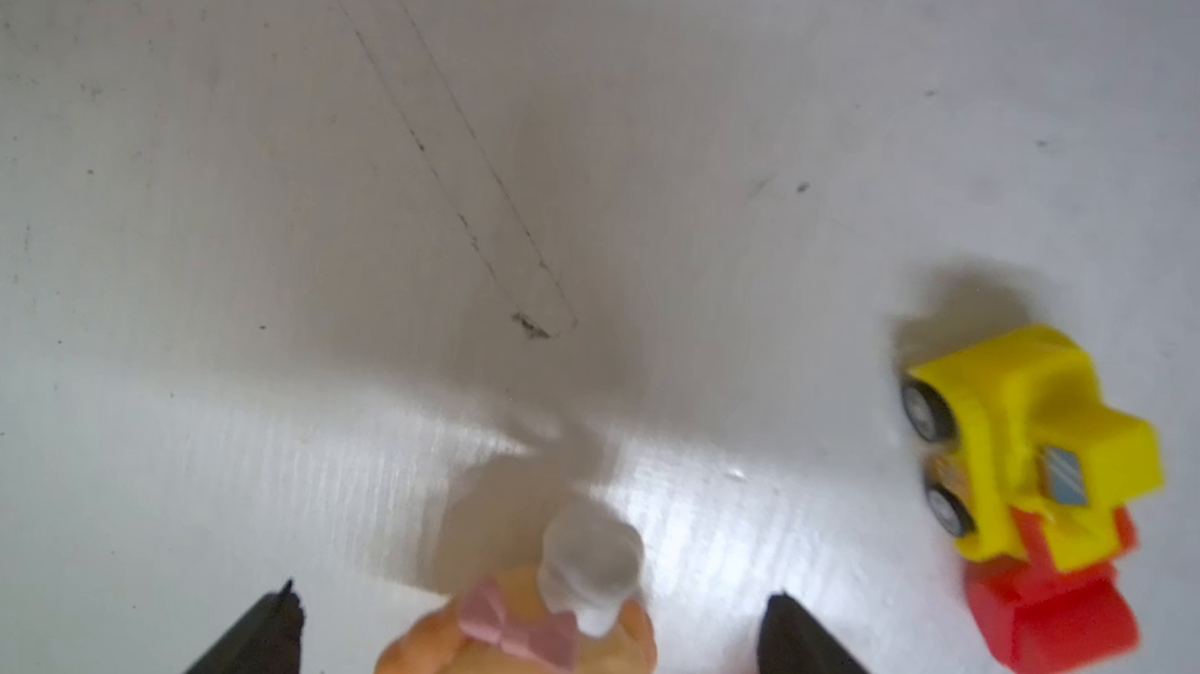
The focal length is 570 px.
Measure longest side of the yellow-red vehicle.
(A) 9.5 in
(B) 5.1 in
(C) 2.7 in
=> C
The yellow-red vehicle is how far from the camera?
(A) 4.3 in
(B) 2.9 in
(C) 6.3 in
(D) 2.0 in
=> A
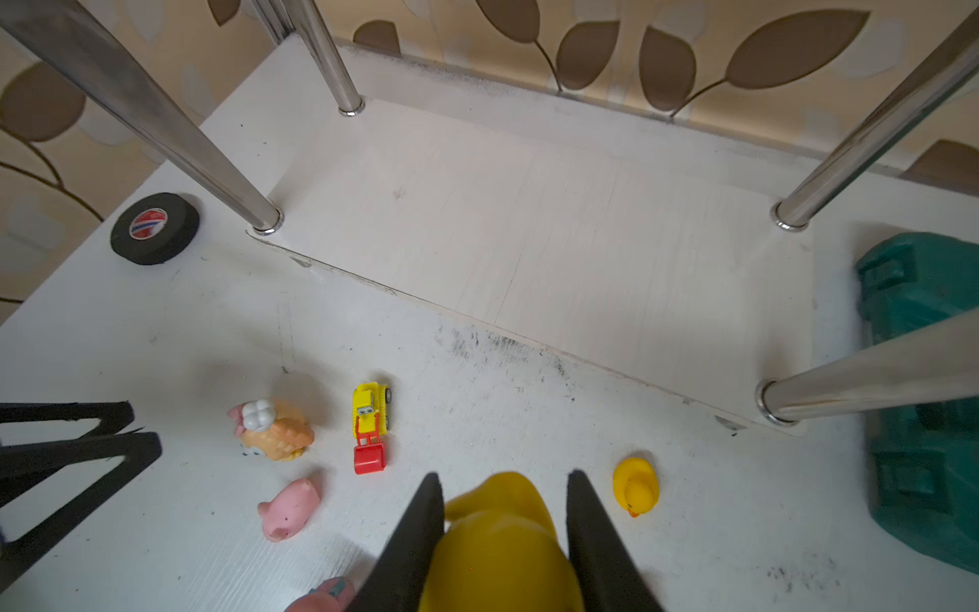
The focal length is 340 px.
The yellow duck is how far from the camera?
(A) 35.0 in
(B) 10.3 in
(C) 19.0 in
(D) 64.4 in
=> B
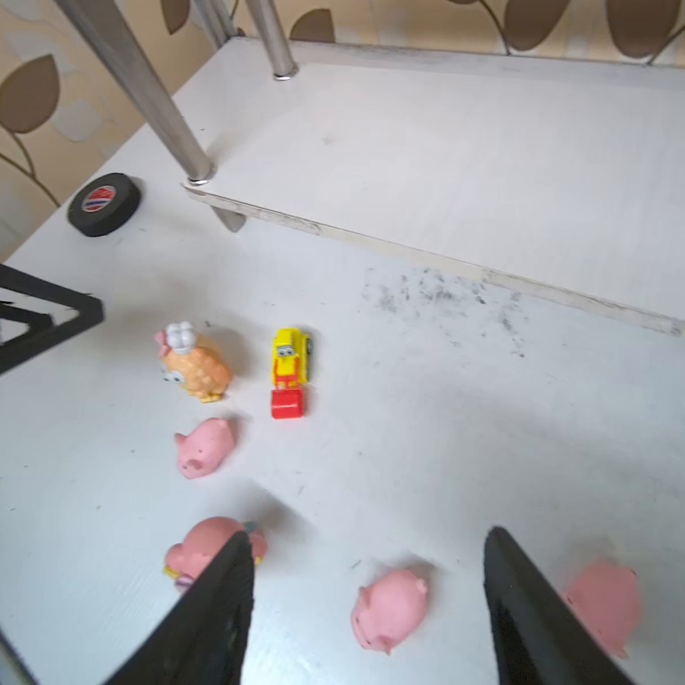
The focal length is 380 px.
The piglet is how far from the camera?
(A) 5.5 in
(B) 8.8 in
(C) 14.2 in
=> B
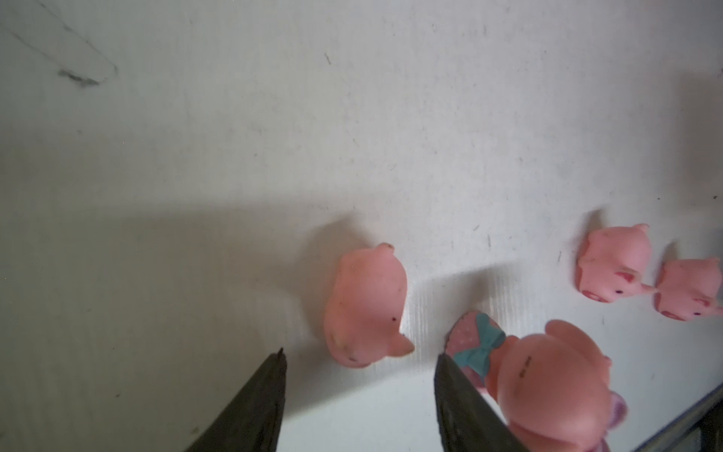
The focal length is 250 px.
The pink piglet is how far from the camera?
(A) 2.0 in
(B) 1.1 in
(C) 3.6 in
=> C
